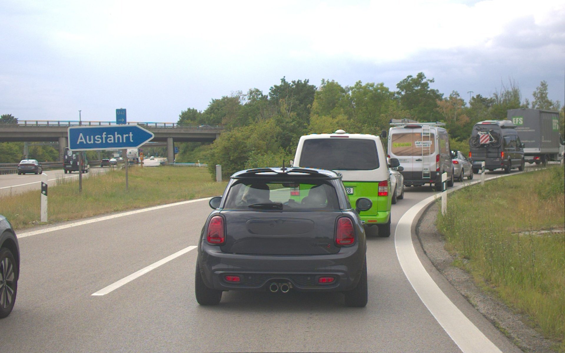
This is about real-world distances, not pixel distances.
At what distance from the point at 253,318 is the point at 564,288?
12.9 feet

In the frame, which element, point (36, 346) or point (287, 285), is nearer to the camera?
point (36, 346)

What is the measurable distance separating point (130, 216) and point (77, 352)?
16.3 meters

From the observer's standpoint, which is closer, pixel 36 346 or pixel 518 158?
pixel 36 346

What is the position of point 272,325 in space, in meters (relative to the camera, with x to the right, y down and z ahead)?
(-0.07, 1.40, 9.32)

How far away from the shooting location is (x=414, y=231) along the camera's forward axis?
797 inches

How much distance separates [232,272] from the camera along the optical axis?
978cm

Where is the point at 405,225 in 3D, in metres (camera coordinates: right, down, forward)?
(2.69, 1.12, 21.69)

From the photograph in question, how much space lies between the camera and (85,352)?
25.7ft

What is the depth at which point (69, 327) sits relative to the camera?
9.04 metres

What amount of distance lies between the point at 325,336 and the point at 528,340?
1.76m

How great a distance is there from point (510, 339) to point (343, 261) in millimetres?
1853

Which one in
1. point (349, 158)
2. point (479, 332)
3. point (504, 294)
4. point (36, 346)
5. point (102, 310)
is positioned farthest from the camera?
point (349, 158)

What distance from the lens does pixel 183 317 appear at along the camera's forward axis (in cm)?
971

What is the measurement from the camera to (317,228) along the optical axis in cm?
973

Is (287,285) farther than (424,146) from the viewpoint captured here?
No

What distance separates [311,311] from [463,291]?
7.91ft

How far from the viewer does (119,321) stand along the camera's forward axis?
9.44 meters

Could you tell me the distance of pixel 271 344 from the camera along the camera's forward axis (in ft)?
27.1

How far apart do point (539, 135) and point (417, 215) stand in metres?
40.5

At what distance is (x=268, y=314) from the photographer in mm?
9944

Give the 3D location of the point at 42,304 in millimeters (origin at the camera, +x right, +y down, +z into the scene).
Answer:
(-2489, 1365, 10529)

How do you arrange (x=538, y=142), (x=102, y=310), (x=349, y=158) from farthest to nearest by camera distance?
1. (x=538, y=142)
2. (x=349, y=158)
3. (x=102, y=310)
